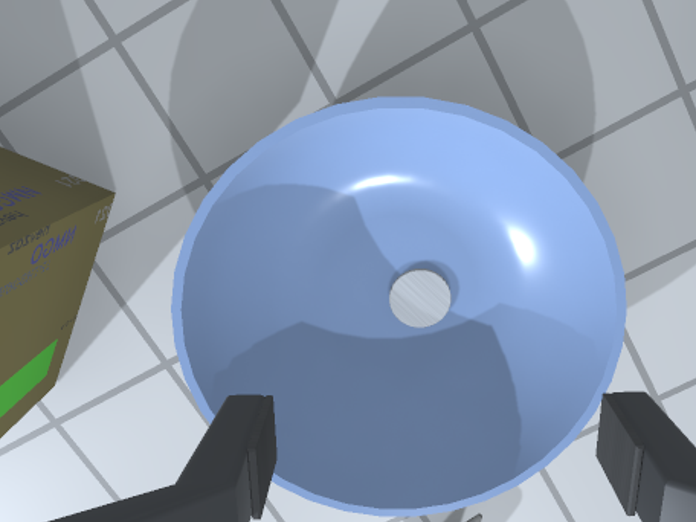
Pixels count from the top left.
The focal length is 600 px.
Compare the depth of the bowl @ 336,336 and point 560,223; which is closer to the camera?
That's point 560,223.
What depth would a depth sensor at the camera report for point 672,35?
Roughly 7.2in from the viewpoint.
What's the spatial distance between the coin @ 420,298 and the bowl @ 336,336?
Approximately 1.3in.
